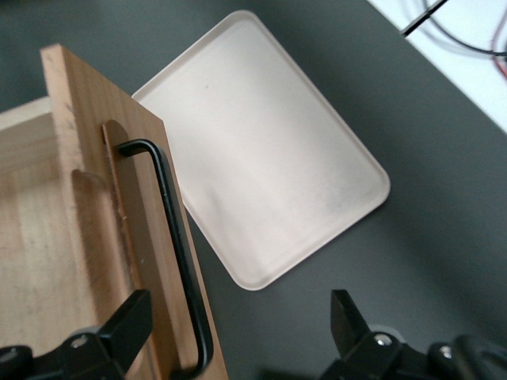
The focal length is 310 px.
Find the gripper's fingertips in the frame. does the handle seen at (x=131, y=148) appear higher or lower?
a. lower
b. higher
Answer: b
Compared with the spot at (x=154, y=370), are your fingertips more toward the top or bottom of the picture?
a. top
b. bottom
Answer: a
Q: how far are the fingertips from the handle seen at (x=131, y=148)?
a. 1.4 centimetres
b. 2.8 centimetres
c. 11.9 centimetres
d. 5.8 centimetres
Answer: c
